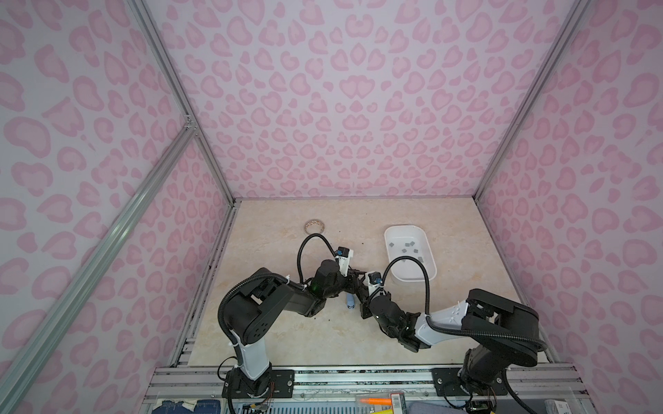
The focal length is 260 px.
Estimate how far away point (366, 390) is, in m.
0.74
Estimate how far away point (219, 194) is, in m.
1.19
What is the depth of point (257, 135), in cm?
101.6
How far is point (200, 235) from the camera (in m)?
1.04
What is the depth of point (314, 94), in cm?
90.7
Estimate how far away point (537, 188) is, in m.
0.91
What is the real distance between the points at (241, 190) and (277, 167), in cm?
23.6
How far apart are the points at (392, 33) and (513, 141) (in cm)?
61.5
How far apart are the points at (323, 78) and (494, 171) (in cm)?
81.2
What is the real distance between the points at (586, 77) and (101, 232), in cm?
132.4
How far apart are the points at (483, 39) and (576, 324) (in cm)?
90.1
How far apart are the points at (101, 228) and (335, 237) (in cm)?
72.6
